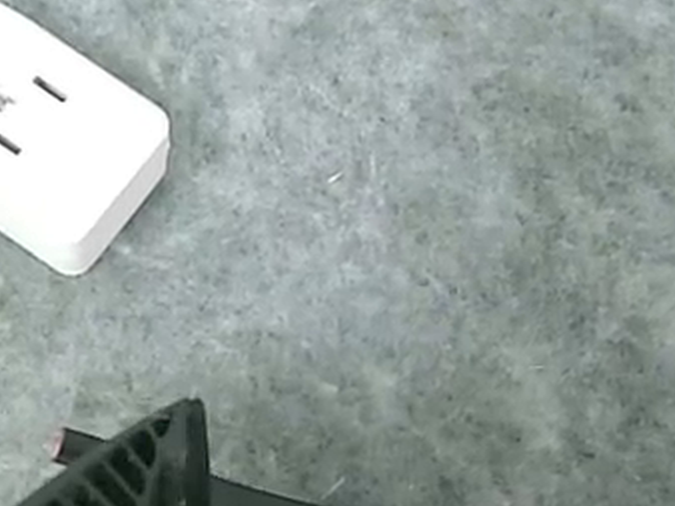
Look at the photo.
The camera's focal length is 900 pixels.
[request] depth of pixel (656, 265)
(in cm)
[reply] Looks like 19.6 centimetres.
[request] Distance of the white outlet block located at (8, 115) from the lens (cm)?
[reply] 14.9 centimetres from the camera.
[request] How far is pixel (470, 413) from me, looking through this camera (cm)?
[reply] Maybe 17.8 centimetres.
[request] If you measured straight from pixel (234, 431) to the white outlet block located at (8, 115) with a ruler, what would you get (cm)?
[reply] Around 6.9 centimetres.
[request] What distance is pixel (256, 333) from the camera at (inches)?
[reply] The depth is 6.7 inches.
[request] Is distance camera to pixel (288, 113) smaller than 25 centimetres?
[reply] yes
